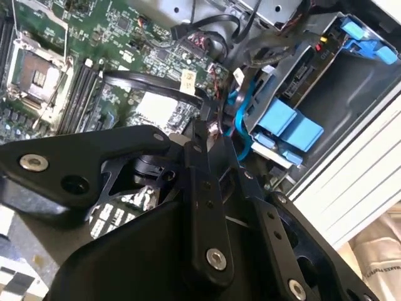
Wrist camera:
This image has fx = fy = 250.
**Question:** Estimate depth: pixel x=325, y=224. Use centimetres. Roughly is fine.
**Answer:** 47 centimetres

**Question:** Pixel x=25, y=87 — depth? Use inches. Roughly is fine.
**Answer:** 13 inches

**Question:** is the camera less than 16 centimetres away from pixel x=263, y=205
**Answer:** Yes

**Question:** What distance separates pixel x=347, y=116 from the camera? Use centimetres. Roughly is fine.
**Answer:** 22 centimetres

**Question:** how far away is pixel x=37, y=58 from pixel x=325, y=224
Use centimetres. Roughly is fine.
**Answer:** 54 centimetres

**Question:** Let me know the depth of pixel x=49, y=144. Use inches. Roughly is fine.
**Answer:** 3 inches

